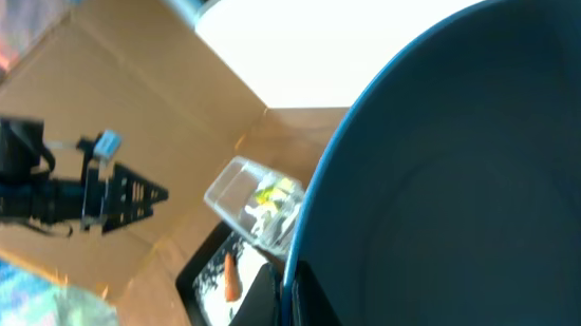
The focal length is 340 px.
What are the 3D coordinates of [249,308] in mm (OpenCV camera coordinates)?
(-8, 30, 70)

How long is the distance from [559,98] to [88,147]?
0.49m

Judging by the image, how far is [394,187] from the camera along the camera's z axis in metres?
0.14

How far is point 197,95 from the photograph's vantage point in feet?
3.50

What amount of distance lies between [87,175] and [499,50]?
44.5 cm

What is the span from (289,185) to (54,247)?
0.71 metres

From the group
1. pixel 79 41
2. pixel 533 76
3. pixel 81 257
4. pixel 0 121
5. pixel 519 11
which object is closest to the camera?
pixel 519 11

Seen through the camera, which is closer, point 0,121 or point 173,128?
point 0,121

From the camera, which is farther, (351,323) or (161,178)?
(161,178)

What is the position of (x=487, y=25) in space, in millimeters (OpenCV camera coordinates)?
(68, -48, 121)

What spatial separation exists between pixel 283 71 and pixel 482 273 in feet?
2.72

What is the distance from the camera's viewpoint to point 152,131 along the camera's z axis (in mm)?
1012

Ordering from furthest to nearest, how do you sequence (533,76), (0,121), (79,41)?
1. (79,41)
2. (0,121)
3. (533,76)

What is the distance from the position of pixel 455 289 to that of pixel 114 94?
3.305ft

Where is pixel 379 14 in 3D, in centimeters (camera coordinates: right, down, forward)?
(14.2, -23.7, 55.1)

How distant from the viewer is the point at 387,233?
0.445 feet

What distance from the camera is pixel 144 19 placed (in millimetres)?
950

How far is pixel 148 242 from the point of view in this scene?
3.462ft

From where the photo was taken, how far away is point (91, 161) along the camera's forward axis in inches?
17.95

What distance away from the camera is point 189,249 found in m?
0.92

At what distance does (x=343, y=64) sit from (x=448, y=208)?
62.8 centimetres

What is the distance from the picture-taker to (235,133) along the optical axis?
3.790 feet

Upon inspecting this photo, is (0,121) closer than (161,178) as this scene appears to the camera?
Yes
